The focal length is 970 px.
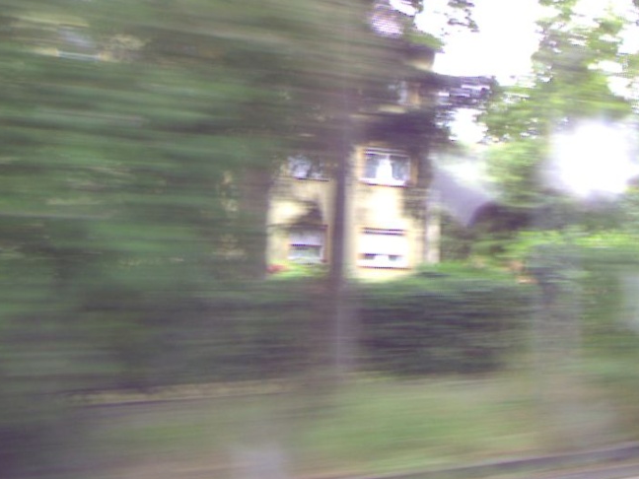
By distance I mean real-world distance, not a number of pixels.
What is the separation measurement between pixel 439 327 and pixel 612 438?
720 cm

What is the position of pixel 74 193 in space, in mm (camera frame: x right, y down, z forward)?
(-1107, -197, 4336)

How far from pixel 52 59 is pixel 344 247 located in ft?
10.9

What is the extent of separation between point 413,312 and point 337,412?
24.3ft

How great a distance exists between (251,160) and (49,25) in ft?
5.75

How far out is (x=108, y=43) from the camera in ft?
16.5

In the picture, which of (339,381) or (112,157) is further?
(339,381)

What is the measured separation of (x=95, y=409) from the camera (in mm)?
5310

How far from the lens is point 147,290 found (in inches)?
221

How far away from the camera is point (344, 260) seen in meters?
7.29

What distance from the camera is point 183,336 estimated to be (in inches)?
217

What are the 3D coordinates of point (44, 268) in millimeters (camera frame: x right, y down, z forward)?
(-1360, 137, 4743)

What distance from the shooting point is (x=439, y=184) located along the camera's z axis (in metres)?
18.4

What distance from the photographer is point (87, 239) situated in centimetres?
482

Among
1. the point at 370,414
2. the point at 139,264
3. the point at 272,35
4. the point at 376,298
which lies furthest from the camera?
the point at 376,298

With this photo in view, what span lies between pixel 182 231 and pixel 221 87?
820 millimetres

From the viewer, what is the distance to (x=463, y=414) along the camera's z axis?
300 inches

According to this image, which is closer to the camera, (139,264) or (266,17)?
(139,264)

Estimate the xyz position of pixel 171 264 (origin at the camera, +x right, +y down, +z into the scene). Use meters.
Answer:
(-0.80, 0.13, 5.20)

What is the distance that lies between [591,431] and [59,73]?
4430 millimetres

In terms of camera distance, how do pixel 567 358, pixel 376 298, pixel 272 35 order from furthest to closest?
1. pixel 376 298
2. pixel 567 358
3. pixel 272 35

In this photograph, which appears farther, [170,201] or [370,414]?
[370,414]

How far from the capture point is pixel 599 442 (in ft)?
22.5
